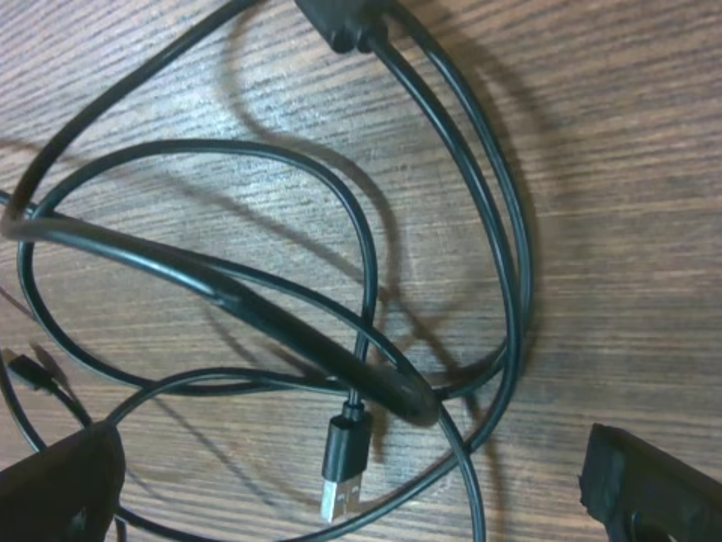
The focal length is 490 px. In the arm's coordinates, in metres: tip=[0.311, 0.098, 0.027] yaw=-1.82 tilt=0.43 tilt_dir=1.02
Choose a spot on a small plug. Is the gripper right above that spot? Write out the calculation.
Small plug: pixel (351, 426)
Spot straight below the gripper: (419, 363)
Gap right in the image: about -0.014 m
Gap up in the image: about -0.017 m
Image right, in the arm's axes = (cos(yaw), sin(yaw)) = (cos(-1.82), sin(-1.82)) = (-0.247, -0.969)
Image up, in the arm's axes = (-sin(yaw), cos(yaw)) = (0.969, -0.247)
Move = gap right * image right + gap up * image up = -0.014 * (-0.247, -0.969) + (-0.017) * (0.969, -0.247) = (-0.013, 0.018) m
Goal = tip + move = (0.311, 0.098) + (-0.013, 0.018) = (0.298, 0.116) m
Length of the move = sqrt((-0.013)^2 + 0.018^2) = 0.022 m
Lined up (within 0.02 m)? 0.022 >= 0.02, so no
